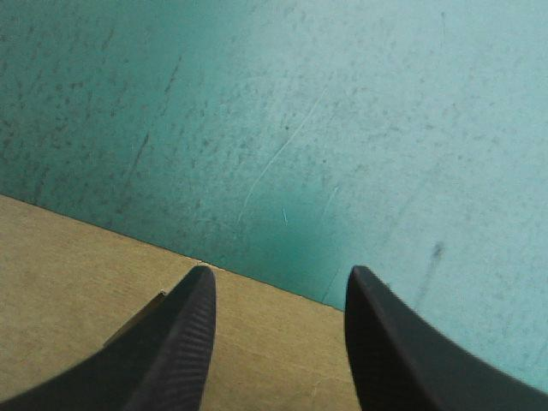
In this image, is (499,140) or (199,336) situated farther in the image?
(499,140)

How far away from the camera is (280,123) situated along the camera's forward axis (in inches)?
10.35

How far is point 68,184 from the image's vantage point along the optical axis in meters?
0.27

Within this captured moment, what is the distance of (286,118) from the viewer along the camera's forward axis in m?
0.26

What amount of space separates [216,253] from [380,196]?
0.11 m

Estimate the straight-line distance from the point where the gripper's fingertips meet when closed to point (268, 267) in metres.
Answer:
0.14

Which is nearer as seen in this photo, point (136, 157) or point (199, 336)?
point (199, 336)

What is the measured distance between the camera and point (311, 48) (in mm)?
262

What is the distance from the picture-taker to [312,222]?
26.2cm

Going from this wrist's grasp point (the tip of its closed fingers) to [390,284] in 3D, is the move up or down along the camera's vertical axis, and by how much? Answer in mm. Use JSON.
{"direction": "down", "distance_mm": 28}

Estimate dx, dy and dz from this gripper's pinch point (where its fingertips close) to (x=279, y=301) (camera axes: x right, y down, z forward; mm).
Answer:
(2, 35, 124)

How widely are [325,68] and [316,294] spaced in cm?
14.0

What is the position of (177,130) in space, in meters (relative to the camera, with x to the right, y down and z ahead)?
(-0.060, -0.035, 0.266)

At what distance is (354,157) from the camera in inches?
10.26

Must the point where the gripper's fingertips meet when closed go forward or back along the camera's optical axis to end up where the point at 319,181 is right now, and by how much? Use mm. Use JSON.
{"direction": "forward", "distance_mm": 139}

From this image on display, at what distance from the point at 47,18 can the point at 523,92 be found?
0.973 feet

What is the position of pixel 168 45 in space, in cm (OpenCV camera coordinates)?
(-6.6, -8.8, 26.6)

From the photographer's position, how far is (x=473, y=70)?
0.26 meters

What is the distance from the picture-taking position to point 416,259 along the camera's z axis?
25.9 cm

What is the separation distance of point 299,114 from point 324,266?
0.10 meters

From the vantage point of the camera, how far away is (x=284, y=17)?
263 millimetres

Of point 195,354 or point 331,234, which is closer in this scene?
point 195,354

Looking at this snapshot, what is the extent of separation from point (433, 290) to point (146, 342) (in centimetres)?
21.8

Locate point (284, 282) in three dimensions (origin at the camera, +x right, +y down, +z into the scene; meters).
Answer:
(0.007, 0.060, 0.263)

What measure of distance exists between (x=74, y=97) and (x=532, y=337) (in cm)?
31.6
